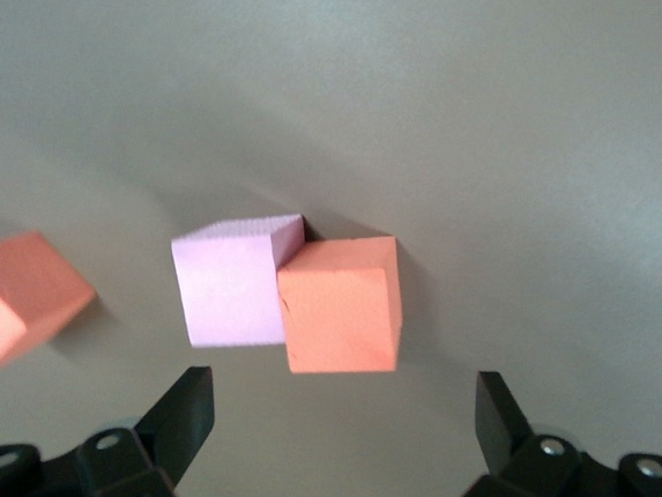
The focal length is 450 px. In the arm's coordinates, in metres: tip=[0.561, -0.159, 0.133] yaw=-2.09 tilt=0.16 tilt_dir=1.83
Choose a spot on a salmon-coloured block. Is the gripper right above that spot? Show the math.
Salmon-coloured block: pixel (340, 288)
Spot straight below the gripper: (370, 312)
Error right in the image ≈ -0.016 m
Error up in the image ≈ 0.014 m
Image right, in the arm's axes = (cos(yaw), sin(yaw)) = (cos(-2.09), sin(-2.09)) = (-0.496, -0.868)
Image up, in the arm's axes = (-sin(yaw), cos(yaw)) = (0.868, -0.496)
Move = error right * image right + error up * image up = -0.016 * (-0.496, -0.868) + 0.014 * (0.868, -0.496) = (0.020, 0.007) m
Target = tip + move = (0.561, -0.159) + (0.020, 0.007) = (0.581, -0.152) m
Length of the move = sqrt(0.020^2 + 0.007^2) = 0.021 m
Lined up (within 0.02 m)? 0.021 >= 0.02, so no
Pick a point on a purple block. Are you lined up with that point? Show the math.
Purple block: pixel (227, 260)
Spot straight below the gripper: (370, 312)
Error right in the image ≈ -0.080 m
Error up in the image ≈ 0.027 m
Image right, in the arm's axes = (cos(yaw), sin(yaw)) = (cos(-2.09), sin(-2.09)) = (-0.496, -0.868)
Image up, in the arm's axes = (-sin(yaw), cos(yaw)) = (0.868, -0.496)
Move = error right * image right + error up * image up = -0.080 * (-0.496, -0.868) + 0.027 * (0.868, -0.496) = (0.063, 0.056) m
Target = tip + move = (0.561, -0.159) + (0.063, 0.056) = (0.624, -0.103) m
Length of the move = sqrt(0.063^2 + 0.056^2) = 0.084 m
Lined up (within 0.02 m)? 0.084 >= 0.02, so no
